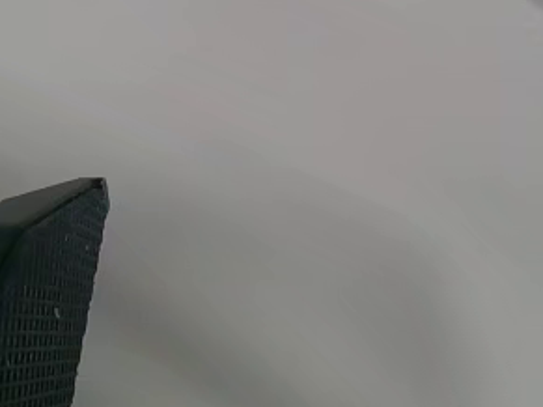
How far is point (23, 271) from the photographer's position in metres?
0.073

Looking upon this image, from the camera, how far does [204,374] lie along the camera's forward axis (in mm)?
127

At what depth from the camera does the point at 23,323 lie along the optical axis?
73 mm

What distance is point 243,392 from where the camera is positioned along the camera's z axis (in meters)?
0.129

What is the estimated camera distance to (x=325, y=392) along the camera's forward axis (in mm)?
134

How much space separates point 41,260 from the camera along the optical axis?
0.079 meters
